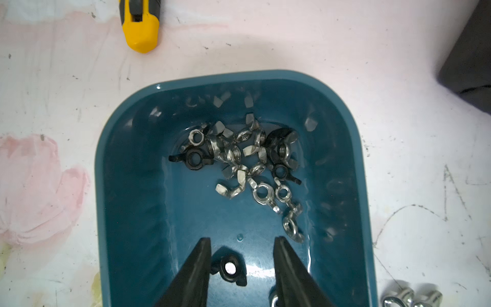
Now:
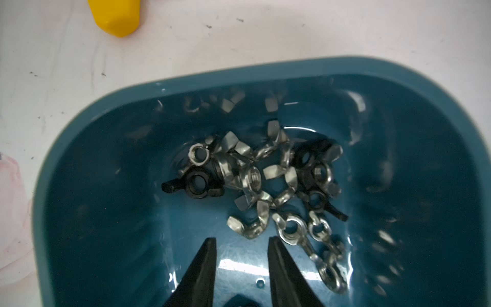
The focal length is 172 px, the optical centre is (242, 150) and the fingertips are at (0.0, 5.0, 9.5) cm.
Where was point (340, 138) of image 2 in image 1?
[296, 126]
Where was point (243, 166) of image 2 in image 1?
[227, 144]
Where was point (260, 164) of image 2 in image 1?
[241, 145]
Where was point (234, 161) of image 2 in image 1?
[222, 142]
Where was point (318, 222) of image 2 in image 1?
[282, 188]
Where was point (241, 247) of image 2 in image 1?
[226, 207]
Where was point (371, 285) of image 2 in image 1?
[321, 235]
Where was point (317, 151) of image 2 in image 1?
[280, 135]
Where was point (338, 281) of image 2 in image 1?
[295, 230]
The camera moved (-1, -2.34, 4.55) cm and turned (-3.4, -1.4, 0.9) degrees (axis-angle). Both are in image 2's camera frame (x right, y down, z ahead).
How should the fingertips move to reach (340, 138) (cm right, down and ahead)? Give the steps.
In image 1: (296, 126)
Lens distortion: small
Without the rotation = (296, 126) rotated by (3.4, 1.4, -0.9) degrees = (301, 114)
Parallax in x = 301 - 340 = -39 px
Pixels from centre = 301 - 242 = 59 px
Depth = (focal length · move right - pixels from centre · move ahead) / parallax = (172 · (-1) - 59 · 4.55) / (-39) = (-172 - 268.45) / (-39) = -440.45 / (-39) = 11.3 cm
Right of the camera = (x - centre x) · depth / focal length = (340 - 242) · 11.3 / 172 = 6.4 cm
Down from the camera = (y - centre y) · depth / focal length = (138 - 150) · 11.3 / 172 = -0.8 cm
From the fingertips = (right, down, depth) - fingertips = (6.4, -0.8, 11.3) - (0.0, 5.0, 9.5) = (6.4, -5.8, 1.8) cm
Between the fingers? no
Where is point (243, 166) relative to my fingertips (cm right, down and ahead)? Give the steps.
In image 1: (227, 144)
Lens distortion: small
Without the rotation = (227, 144) rotated by (3.4, 1.4, -0.9) degrees = (231, 134)
Parallax in y = 134 - 166 = -32 px
Pixels from centre = 134 - 150 = -16 px
Depth = (focal length · move down - pixels from centre · move ahead) / parallax = (172 · (-2.34) - (-16) · 4.55) / (-32) = (-402.48 - (-72.8)) / (-32) = -329.68 / (-32) = 10.3 cm
Right of the camera = (x - centre x) · depth / focal length = (243 - 242) · 10.3 / 172 = 0.1 cm
Down from the camera = (y - centre y) · depth / focal length = (166 - 150) · 10.3 / 172 = 1.0 cm
From the fingertips = (right, down, depth) - fingertips = (0.1, 1.0, 10.3) - (0.0, 5.0, 9.5) = (0.1, -4.0, 0.8) cm
Between the fingers? no
